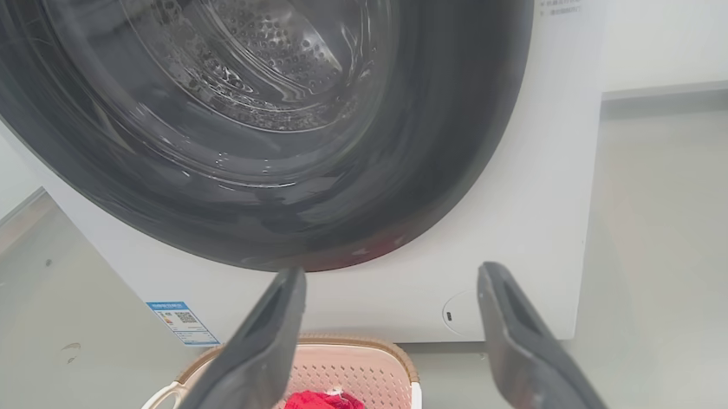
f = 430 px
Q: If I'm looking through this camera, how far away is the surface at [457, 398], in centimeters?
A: Estimated at 53.9 centimeters.
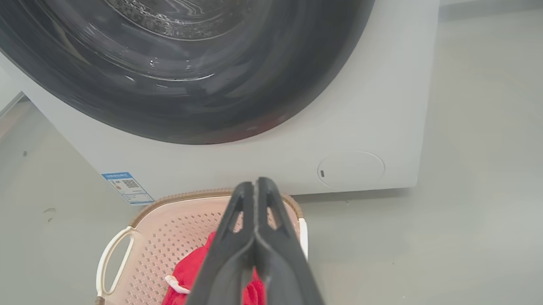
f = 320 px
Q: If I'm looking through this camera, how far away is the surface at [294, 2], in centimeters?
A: Estimated at 32.2 centimeters.
